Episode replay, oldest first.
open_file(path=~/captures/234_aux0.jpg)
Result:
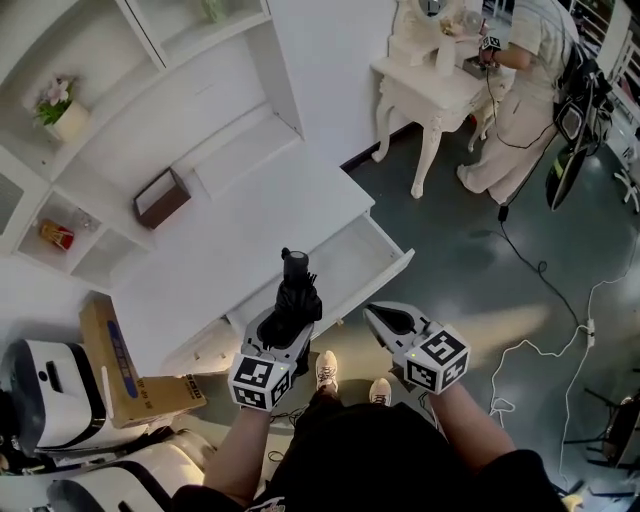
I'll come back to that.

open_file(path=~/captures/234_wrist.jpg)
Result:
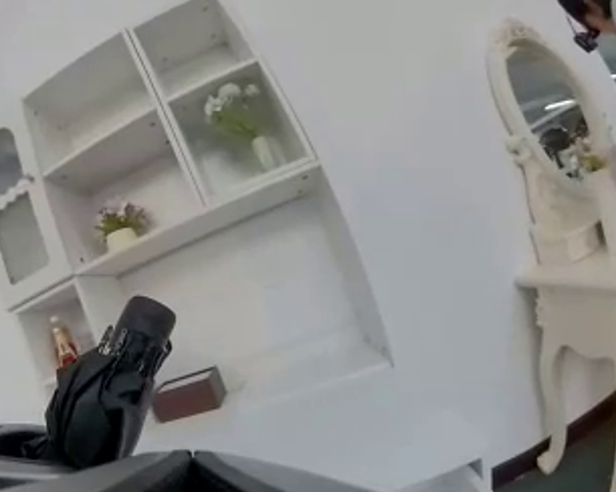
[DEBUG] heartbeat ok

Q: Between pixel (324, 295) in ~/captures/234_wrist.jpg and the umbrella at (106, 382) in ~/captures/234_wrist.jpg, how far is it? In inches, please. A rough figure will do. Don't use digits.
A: thirty-three inches
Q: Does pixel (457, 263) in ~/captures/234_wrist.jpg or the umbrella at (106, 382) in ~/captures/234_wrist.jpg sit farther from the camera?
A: pixel (457, 263) in ~/captures/234_wrist.jpg
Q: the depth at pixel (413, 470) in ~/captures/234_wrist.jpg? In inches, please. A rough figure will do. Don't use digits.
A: fifteen inches
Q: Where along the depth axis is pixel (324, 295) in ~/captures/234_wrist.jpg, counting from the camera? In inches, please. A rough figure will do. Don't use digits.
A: thirty-eight inches
